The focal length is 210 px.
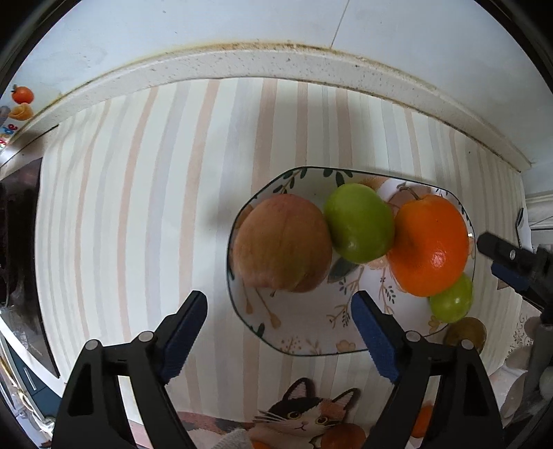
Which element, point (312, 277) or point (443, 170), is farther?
point (443, 170)

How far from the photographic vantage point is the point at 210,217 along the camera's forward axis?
18.3 cm

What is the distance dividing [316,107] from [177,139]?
0.148 m

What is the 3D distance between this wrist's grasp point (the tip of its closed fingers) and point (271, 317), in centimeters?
5.0

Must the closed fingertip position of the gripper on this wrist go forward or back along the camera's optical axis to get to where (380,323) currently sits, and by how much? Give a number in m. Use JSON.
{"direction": "back", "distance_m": 0.051}

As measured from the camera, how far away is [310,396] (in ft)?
0.600

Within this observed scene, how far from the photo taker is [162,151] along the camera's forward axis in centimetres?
18.1

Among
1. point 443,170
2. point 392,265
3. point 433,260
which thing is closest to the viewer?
point 433,260

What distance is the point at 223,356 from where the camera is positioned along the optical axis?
0.180m

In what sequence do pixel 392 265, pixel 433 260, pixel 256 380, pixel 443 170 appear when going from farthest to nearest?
pixel 443 170 > pixel 256 380 > pixel 392 265 > pixel 433 260

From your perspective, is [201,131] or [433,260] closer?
[433,260]

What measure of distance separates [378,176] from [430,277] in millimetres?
95

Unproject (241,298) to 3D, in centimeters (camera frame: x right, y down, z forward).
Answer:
(-2.8, 5.0, 15.7)

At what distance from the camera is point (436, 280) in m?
0.125

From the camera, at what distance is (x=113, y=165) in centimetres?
17.6

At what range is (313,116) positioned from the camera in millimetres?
192

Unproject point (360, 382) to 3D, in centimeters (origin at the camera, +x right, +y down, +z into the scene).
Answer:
(9.5, 17.1, 18.7)

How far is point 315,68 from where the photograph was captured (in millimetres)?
172

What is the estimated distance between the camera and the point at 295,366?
183mm

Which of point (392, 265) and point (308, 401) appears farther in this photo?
point (308, 401)

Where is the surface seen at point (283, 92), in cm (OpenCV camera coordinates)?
(0.6, -15.2, 19.0)

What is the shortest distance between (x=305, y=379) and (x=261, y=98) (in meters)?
0.298

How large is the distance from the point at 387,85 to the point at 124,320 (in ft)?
1.304

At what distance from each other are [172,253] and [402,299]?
0.761 ft

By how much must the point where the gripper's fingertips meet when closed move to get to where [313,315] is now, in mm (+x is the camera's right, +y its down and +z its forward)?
(32, 37, 47)

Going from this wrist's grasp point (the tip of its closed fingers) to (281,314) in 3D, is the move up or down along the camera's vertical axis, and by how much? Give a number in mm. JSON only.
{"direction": "down", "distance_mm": 33}

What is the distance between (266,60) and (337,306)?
0.253 m
